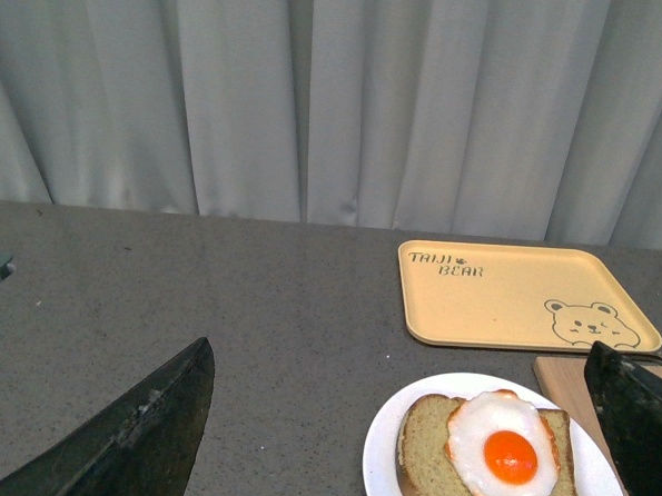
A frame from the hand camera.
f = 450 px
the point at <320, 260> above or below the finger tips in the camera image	Above.
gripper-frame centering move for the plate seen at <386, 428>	Right 0.7 inches; down 9.4 inches.
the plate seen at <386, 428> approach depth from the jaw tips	7.3 inches.
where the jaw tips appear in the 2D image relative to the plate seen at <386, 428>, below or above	Above.
